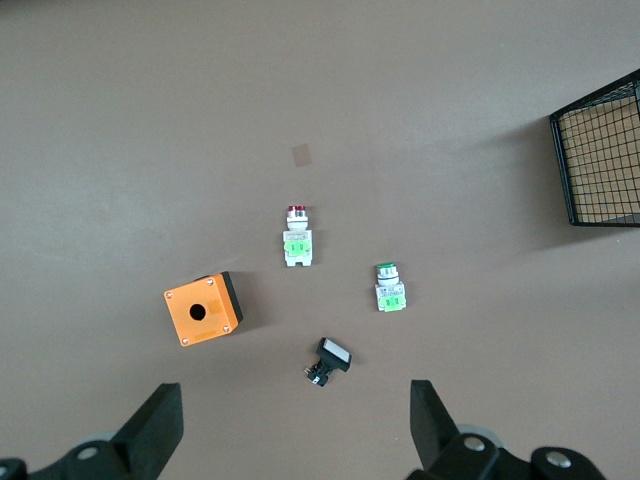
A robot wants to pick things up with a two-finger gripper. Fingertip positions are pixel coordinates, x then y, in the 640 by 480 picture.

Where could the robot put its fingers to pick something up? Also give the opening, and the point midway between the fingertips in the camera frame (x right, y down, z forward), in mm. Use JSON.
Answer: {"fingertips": [[305, 340], [362, 362]], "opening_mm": 87, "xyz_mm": [16, 153, 551]}

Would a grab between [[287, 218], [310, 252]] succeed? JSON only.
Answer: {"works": false, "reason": "finger_hits_object"}

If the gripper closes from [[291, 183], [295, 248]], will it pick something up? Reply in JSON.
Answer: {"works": false, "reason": "finger_hits_object"}

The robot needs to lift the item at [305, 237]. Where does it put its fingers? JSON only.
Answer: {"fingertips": [[278, 235], [319, 235]]}

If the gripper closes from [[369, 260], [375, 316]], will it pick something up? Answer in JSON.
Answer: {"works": false, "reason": "slips"}

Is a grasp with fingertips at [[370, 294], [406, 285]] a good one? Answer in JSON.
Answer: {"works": true}

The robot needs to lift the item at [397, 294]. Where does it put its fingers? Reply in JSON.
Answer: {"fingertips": [[367, 286], [409, 284]]}

